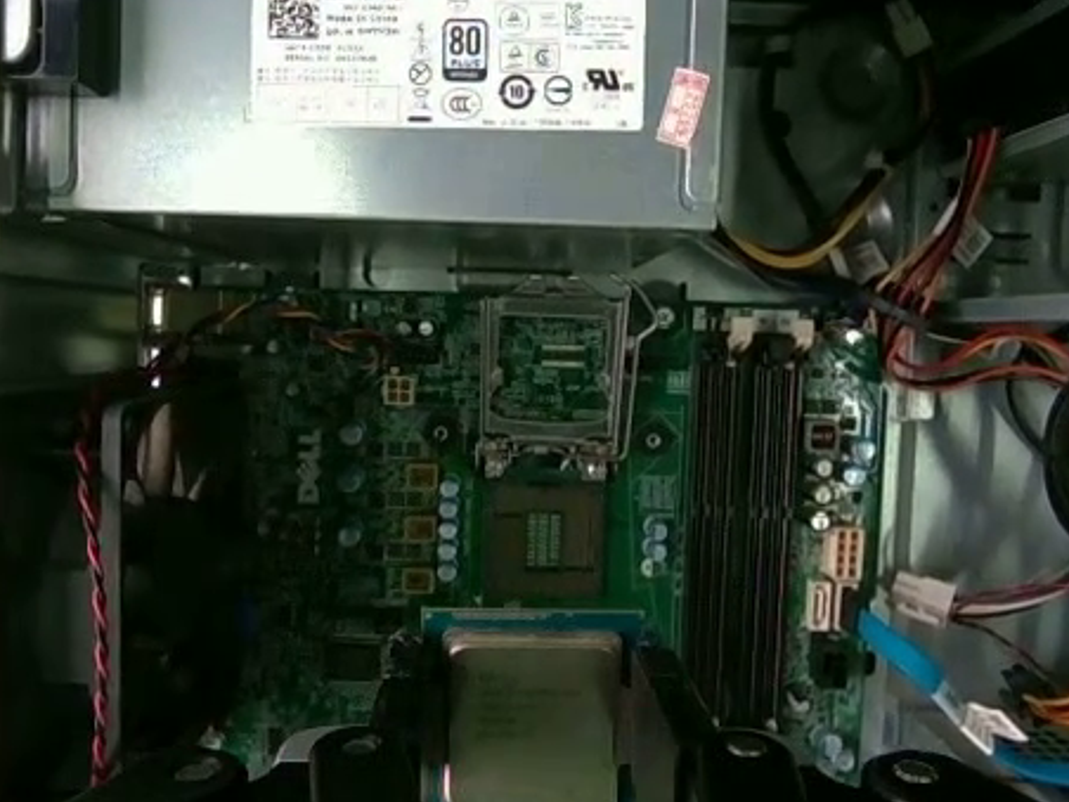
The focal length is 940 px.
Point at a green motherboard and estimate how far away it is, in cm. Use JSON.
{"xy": [367, 486], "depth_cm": 33.2}
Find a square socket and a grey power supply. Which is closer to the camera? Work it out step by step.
Square socket: pixel (552, 535), depth ~ 33.2 cm
Grey power supply: pixel (389, 36), depth ~ 18.5 cm
Depths: 18.5 < 33.2
Closer: grey power supply
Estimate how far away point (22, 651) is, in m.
0.187
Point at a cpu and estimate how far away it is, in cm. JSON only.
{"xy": [528, 718], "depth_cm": 15.9}
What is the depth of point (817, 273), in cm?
32.5
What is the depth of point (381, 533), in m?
0.333
